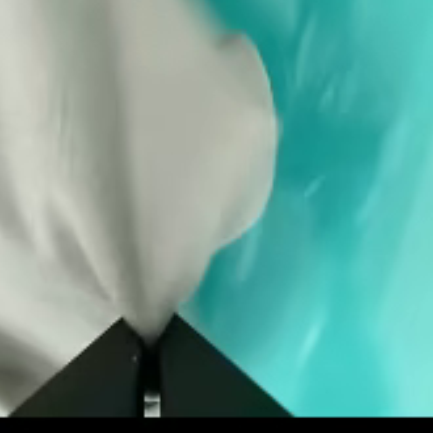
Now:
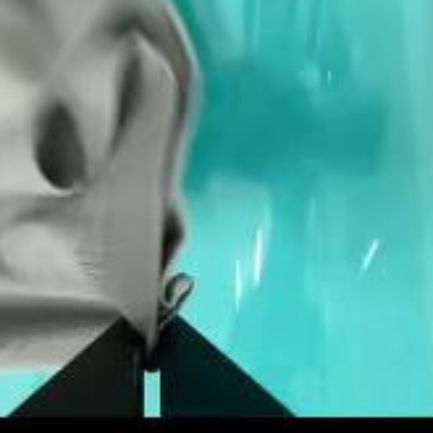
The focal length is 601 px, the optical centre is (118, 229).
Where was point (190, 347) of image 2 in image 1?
on the gripper
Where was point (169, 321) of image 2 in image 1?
on the gripper
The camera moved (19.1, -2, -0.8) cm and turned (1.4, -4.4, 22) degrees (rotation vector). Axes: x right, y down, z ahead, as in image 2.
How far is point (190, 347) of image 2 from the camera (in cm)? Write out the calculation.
Match in image 1: it moves with the camera, so can't triangulate
Depth ≈ 13.7 cm
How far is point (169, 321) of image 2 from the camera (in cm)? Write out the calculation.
Match in image 1: it moves with the camera, so can't triangulate
Depth ≈ 15.3 cm
